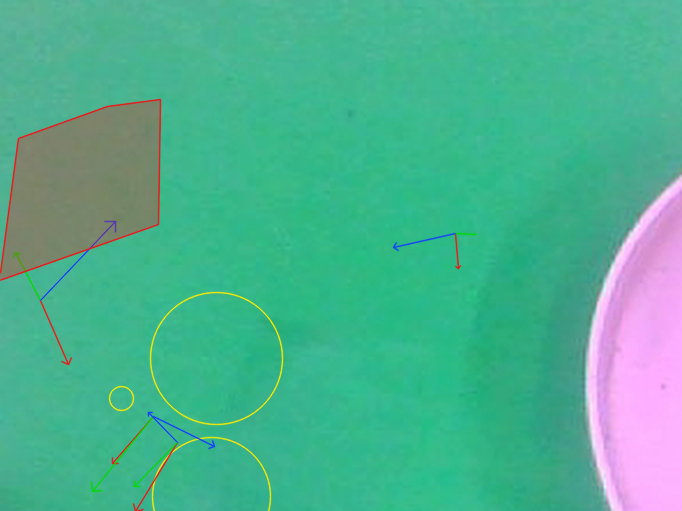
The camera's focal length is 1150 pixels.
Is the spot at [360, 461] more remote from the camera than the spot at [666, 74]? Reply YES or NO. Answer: NO
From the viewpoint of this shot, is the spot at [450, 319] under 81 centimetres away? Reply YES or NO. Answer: YES
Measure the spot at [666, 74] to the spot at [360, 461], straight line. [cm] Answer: 17.5 centimetres
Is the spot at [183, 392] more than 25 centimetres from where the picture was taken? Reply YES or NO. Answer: YES
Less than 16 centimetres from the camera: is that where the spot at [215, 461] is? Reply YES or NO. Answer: NO
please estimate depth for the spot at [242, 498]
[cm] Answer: 35.0 centimetres
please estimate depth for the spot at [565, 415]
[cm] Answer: 35.9 centimetres
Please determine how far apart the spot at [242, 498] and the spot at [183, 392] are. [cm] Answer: 4.0 centimetres
